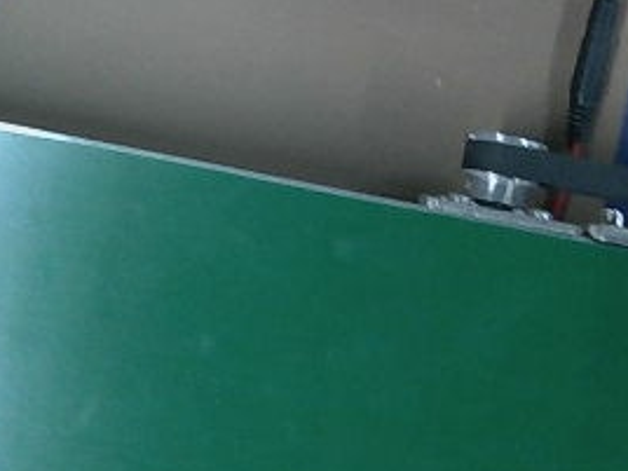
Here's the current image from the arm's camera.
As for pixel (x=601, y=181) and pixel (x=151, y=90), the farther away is pixel (x=151, y=90).
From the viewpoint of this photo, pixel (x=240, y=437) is 32.6 cm away.
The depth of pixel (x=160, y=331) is 32.7 cm.
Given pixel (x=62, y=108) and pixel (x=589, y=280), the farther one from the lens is pixel (x=62, y=108).
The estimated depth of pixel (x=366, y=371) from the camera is 32.4 cm.
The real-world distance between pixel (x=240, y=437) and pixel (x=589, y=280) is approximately 11.4 cm.
